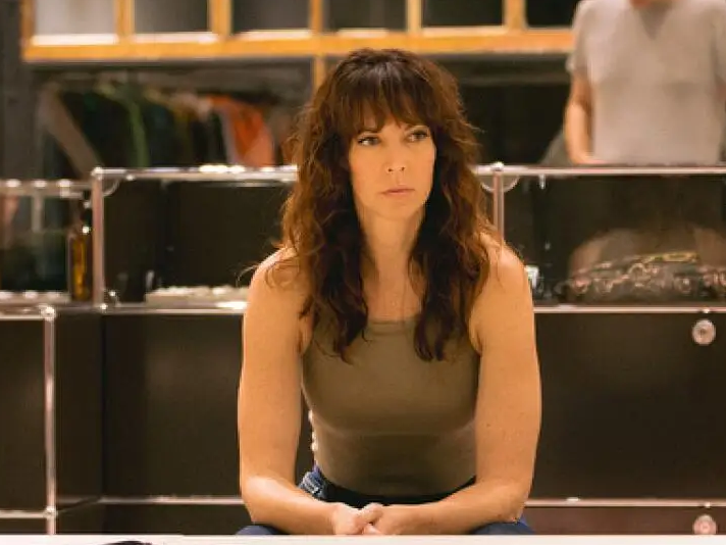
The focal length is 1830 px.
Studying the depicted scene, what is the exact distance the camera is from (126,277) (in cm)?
465

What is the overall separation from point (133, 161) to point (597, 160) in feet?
7.62

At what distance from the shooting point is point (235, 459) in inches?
178

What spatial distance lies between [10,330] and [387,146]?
1819 millimetres

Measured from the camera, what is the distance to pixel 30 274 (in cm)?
601

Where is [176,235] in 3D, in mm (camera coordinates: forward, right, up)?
(4659, -471, 95)

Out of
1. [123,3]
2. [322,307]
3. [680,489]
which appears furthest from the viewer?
[123,3]

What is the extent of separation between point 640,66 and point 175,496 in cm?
171

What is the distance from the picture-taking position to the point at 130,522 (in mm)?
4557

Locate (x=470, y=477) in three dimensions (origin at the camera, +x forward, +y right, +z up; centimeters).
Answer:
(296, 17, -33)

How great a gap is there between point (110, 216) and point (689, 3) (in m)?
1.67

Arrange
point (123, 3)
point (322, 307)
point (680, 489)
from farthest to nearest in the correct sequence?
point (123, 3) → point (680, 489) → point (322, 307)

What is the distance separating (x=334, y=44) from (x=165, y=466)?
2.36m

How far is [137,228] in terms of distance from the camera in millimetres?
4643

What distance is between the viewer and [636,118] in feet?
16.4

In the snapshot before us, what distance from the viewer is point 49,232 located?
250 inches

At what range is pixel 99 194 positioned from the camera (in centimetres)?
456

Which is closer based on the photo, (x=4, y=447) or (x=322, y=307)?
(x=322, y=307)

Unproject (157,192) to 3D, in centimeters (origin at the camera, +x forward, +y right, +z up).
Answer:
(466, -52, 20)

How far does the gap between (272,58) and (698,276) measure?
2.56 meters

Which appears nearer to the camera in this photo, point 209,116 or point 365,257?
point 365,257

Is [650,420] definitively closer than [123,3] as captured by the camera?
Yes

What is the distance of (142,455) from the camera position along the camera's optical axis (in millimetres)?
4583
